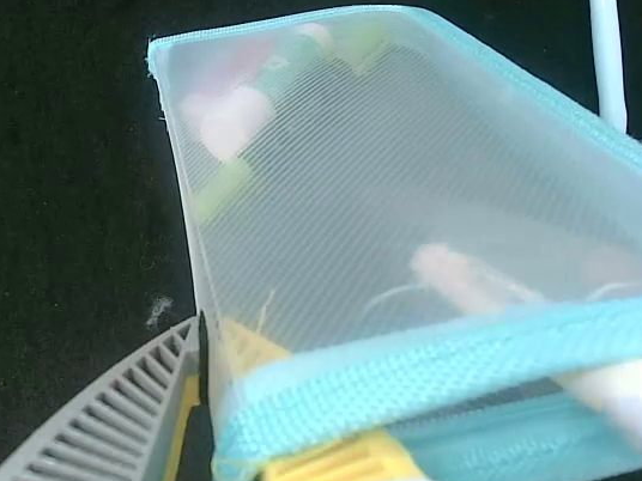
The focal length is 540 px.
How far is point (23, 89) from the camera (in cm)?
25.8
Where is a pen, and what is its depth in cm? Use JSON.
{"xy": [609, 48], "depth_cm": 26.4}
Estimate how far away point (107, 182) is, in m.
0.258
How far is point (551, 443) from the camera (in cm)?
10.8
